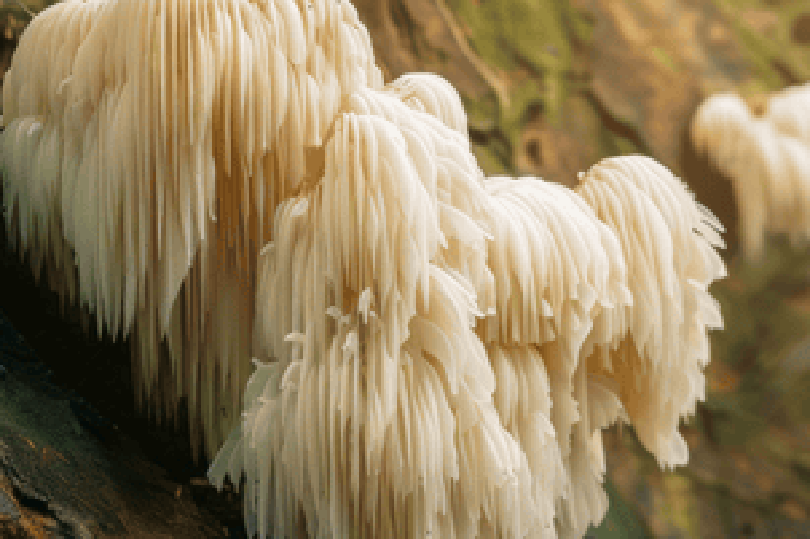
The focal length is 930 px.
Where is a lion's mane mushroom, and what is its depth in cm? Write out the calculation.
Pixel: (352, 293)
Edge pixels: (36, 20), (604, 508)
Span in the image = sqrt((604 - 36)^2 + (508 - 20)^2) = 749 px
True span ≈ 22.0 cm
Depth = focal length * true span / span in the image = 930 * 22.0 / 749 = 27.3 cm
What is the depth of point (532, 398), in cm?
29.7
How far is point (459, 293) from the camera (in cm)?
26.6
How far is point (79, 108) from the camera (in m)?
0.270
